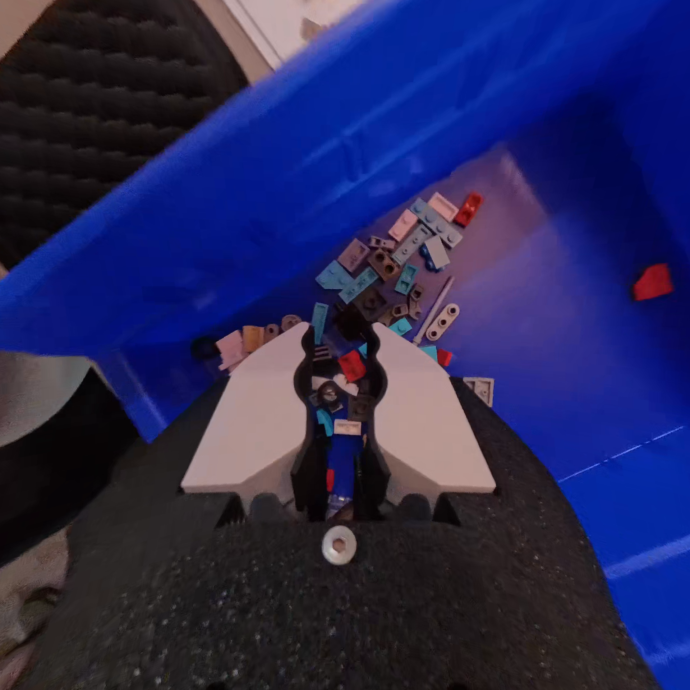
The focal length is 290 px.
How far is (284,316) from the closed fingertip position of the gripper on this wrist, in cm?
4.6

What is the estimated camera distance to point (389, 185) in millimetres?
134

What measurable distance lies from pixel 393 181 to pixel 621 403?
170mm

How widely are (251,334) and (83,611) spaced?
13.6 centimetres

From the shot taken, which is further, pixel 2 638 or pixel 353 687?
pixel 2 638

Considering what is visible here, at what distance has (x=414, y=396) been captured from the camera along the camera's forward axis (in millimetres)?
87

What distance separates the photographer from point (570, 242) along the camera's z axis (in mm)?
153

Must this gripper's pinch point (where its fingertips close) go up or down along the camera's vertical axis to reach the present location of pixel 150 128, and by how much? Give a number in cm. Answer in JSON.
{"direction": "up", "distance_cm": 10.5}

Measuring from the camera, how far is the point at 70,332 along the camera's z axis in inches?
4.31

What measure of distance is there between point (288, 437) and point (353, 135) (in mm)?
93

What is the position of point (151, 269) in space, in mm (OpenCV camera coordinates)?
(-67, -26, 100)

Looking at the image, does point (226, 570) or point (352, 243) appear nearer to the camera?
point (226, 570)

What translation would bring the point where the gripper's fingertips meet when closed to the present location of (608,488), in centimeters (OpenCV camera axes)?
(13.8, 8.2, 0.5)

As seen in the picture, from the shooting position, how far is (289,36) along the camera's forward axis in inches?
6.23

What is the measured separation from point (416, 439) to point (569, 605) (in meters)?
0.037

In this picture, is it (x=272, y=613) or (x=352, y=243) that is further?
(x=352, y=243)

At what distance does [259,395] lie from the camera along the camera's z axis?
0.283 feet

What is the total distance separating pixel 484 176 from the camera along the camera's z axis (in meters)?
0.155

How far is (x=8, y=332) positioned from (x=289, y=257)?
10.5 centimetres

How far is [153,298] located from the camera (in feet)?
0.385

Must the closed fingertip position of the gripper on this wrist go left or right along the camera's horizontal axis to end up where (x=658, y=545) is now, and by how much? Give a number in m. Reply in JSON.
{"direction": "right", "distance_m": 0.132}

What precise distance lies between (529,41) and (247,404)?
146mm

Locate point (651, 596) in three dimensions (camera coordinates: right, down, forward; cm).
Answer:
(11.6, 9.5, 10.9)

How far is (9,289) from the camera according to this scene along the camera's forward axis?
8.0 centimetres

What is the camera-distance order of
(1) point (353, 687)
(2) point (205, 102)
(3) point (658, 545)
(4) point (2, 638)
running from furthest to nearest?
(4) point (2, 638), (2) point (205, 102), (3) point (658, 545), (1) point (353, 687)

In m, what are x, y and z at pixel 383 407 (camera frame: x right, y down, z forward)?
(0.011, 0.018, 0.083)

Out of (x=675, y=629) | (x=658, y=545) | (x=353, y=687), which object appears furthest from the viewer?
(x=658, y=545)
